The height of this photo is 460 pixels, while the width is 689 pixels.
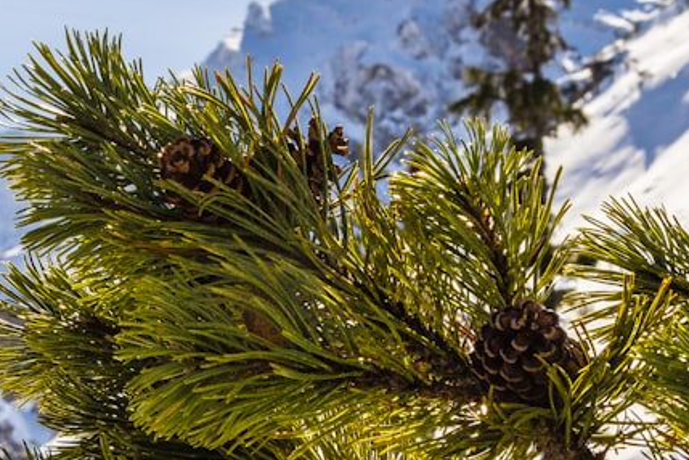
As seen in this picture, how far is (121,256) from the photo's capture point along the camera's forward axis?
148 centimetres

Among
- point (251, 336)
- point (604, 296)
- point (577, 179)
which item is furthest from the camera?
point (577, 179)

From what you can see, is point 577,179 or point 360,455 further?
point 577,179

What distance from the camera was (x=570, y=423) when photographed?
130 centimetres

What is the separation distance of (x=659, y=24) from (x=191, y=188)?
6961cm

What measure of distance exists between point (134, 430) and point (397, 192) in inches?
30.8

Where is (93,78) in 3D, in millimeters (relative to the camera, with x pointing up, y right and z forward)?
(281, -465, 1504)

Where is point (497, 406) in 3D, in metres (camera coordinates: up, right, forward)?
(-0.26, 0.22, 1.28)

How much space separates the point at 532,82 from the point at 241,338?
13.5m

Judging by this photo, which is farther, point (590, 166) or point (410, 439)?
point (590, 166)

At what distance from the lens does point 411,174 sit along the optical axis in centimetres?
147

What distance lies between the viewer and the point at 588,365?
1.27 m

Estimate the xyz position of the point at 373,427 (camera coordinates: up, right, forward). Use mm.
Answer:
(-345, 45, 1517)

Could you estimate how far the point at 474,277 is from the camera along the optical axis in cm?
141

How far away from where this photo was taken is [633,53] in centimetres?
5896

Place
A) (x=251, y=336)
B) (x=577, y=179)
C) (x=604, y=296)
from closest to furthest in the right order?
1. (x=251, y=336)
2. (x=604, y=296)
3. (x=577, y=179)

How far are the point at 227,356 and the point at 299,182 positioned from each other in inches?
13.0

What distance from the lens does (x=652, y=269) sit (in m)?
1.76

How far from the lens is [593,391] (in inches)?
51.9

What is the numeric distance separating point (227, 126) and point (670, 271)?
94 centimetres

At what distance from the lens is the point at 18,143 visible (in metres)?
1.47

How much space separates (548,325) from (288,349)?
0.39m
